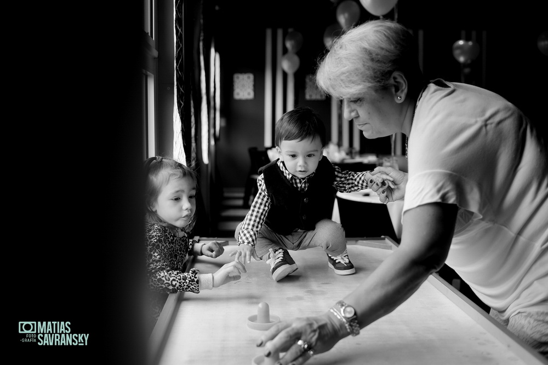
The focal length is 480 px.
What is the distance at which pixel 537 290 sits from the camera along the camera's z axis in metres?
1.21

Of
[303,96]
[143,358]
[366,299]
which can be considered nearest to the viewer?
[143,358]

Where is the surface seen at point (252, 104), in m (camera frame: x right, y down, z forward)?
(-0.50, -1.82, 11.14)

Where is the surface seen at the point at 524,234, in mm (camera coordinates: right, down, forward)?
(621, 129, 1189)

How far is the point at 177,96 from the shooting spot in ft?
10.0

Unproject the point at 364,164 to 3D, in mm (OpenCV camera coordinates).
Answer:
(1017, -197, 5371)

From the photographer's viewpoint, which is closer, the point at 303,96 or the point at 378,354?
the point at 378,354

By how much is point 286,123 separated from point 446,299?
889 millimetres

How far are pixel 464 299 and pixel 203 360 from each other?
0.78 metres

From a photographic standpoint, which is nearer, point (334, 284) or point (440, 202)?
point (440, 202)

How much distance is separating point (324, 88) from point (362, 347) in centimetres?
68

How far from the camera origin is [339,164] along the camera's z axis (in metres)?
5.54

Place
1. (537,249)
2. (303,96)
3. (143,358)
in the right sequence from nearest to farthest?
(143,358) → (537,249) → (303,96)

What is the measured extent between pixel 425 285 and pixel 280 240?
2.24 feet

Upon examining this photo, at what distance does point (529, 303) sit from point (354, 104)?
2.23ft

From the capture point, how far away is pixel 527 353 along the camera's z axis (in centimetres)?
102

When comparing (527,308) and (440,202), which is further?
(527,308)

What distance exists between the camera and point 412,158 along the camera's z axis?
1.12 meters

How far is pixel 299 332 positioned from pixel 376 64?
67 centimetres

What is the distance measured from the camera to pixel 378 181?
73.7 inches

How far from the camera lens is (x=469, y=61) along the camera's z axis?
8.91m

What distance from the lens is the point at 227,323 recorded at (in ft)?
4.20

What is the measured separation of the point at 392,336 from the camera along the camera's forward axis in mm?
1182
